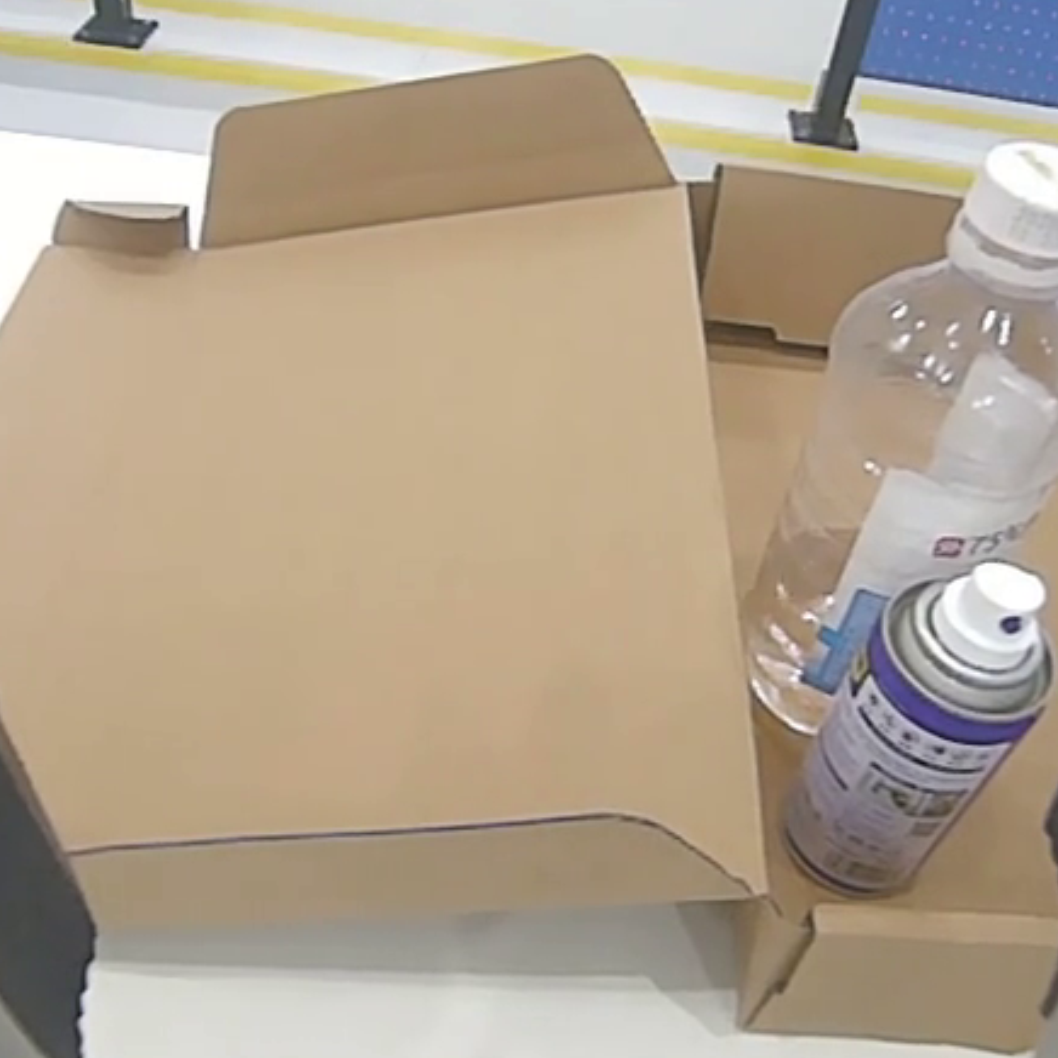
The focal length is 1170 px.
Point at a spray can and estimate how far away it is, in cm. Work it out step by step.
Pixel: (945, 695)
Edges: (848, 685), (998, 765)
Size in the image = sqrt((998 - 848)^2 + (765 - 685)^2) = 170 px
Actual size ≈ 3.9 cm
Depth = focal length * actual size / size in the image = 1170 * 3.9 / 170 = 26.8 cm
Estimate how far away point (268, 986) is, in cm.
29.9
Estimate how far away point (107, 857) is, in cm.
24.0
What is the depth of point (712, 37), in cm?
228.7
